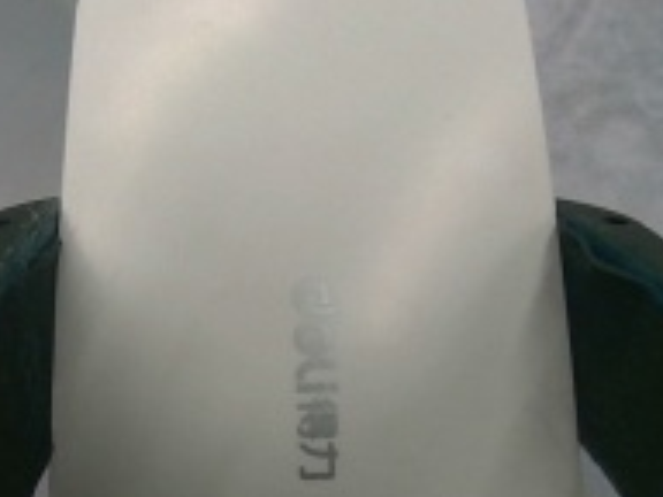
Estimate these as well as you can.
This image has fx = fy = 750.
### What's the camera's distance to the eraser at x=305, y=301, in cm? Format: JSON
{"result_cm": 9.5}

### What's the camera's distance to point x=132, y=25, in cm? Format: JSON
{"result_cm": 10.7}

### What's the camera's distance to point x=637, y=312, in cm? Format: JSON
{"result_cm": 8.6}

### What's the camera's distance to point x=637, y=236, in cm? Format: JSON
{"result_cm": 9.7}

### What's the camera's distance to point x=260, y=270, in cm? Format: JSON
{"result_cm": 9.6}

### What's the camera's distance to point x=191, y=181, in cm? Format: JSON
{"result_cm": 9.9}

